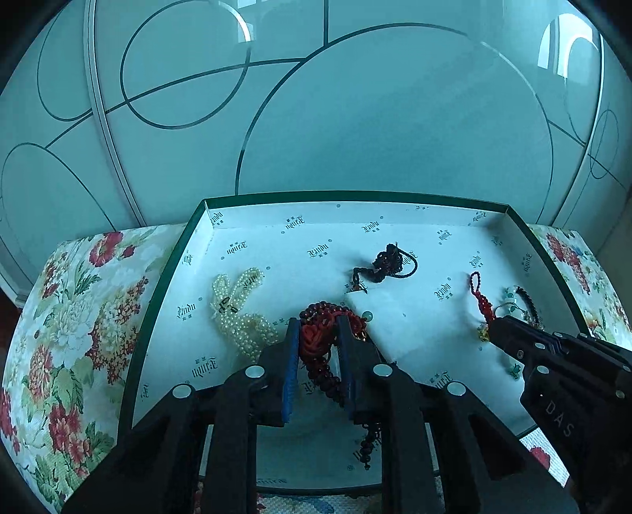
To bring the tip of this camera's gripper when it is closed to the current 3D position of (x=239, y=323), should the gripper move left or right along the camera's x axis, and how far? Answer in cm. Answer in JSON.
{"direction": "left", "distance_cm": 4.9}

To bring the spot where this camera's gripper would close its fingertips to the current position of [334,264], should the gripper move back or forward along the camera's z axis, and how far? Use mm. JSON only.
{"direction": "forward", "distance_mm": 63}

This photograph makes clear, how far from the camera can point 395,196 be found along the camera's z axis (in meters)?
0.212

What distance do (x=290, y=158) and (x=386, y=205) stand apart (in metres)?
0.111

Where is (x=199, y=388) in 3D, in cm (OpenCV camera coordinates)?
(-7.4, 7.7, 12.3)

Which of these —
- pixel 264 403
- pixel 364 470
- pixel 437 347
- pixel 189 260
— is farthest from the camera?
pixel 189 260

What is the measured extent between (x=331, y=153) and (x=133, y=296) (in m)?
0.240

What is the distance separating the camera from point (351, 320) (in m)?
0.136

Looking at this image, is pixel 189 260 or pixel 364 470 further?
pixel 189 260

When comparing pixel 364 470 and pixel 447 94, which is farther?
pixel 447 94

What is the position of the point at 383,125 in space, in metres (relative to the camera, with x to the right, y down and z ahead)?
(0.066, -0.141, 0.213)

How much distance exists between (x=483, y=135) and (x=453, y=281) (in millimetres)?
189

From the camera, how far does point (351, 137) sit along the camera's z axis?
0.730 feet

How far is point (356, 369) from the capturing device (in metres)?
0.078

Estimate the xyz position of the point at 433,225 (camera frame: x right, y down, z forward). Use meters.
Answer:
(0.118, -0.041, 0.229)

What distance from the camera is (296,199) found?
20.9 cm

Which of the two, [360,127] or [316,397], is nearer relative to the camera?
[316,397]

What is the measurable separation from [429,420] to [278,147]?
25.2 centimetres

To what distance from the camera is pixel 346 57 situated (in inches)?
6.33

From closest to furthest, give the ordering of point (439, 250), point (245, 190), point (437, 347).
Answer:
point (437, 347) < point (439, 250) < point (245, 190)

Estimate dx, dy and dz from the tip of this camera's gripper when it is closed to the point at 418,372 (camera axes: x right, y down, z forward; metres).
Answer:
(0.063, 0.033, 0.002)

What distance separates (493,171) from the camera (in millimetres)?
245

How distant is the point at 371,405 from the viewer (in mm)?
64

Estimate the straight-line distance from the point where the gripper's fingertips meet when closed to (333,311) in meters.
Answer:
0.015

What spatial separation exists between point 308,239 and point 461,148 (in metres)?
0.211

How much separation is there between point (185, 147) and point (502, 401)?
365 mm

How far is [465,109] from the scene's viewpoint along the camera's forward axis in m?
0.189
